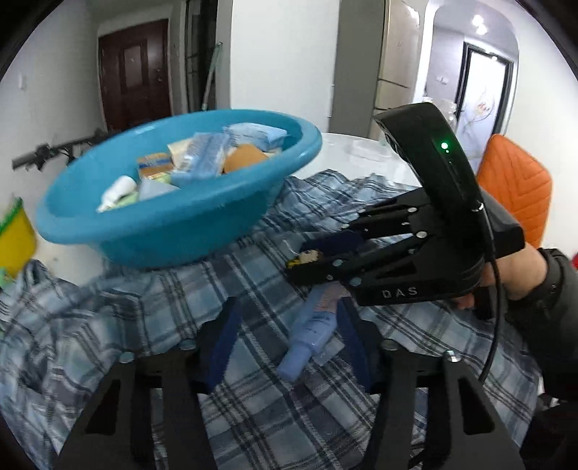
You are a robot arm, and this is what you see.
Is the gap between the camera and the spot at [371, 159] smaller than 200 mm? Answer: No
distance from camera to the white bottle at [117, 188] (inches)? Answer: About 9.5 in
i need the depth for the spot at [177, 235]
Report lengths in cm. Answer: About 14.4 cm
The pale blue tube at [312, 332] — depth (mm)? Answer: About 142 mm
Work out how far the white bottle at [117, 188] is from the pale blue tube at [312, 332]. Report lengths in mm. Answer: About 312 mm
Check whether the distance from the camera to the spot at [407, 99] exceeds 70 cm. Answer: Yes
